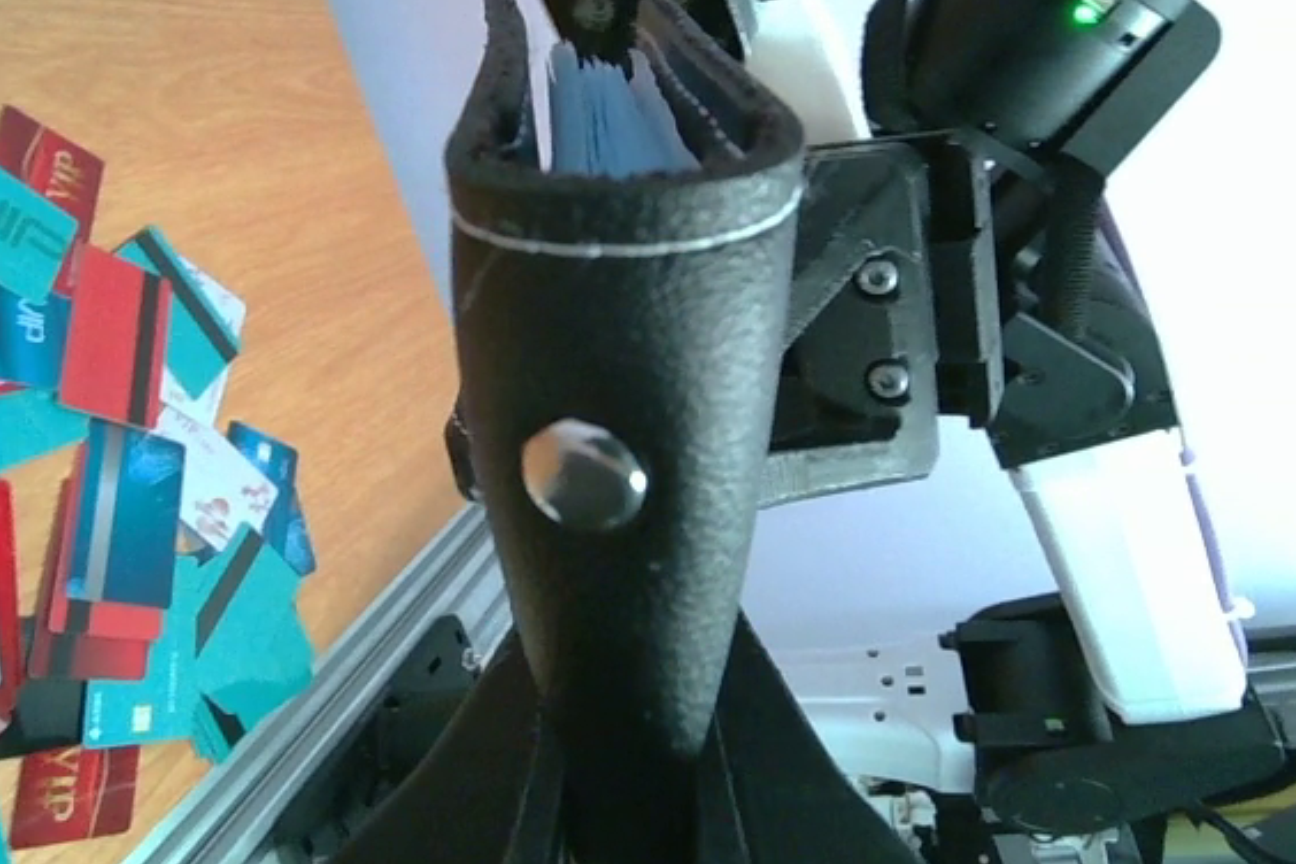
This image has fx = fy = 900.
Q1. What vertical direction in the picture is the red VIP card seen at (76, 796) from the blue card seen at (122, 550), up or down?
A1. down

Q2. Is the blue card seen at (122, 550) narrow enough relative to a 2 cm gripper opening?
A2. no

